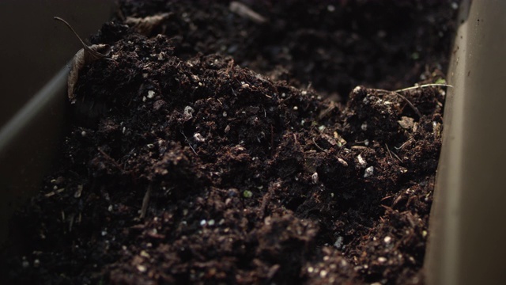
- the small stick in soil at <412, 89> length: 3.5 cm.
